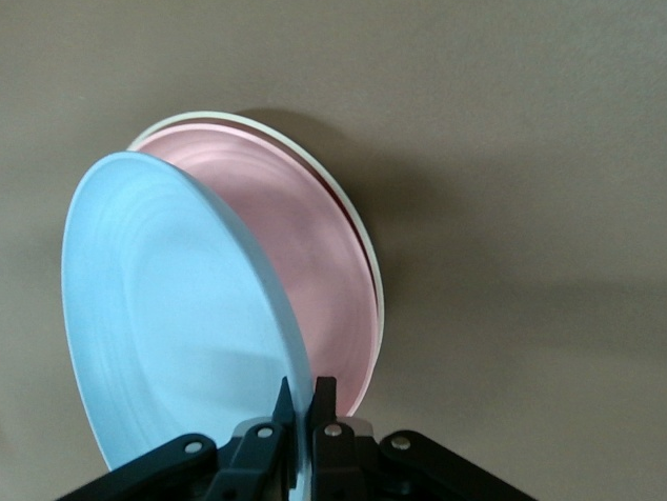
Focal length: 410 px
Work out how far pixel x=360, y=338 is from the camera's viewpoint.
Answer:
8.3in
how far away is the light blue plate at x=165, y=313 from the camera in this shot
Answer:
8.5in
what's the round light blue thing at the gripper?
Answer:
It's a shallow plate.
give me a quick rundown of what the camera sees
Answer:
A gripper has its jaws at the rim of a light blue plate, which is tilted up. Behind it are a pink plate and an off-white one stacked together. The background is a plain grey-brown surface with a soft shadow to the right of the stack.
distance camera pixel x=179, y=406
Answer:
8.7in
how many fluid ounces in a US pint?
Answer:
16 fl oz
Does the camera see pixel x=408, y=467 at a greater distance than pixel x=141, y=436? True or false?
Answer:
false
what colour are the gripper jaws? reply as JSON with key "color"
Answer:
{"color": "black"}
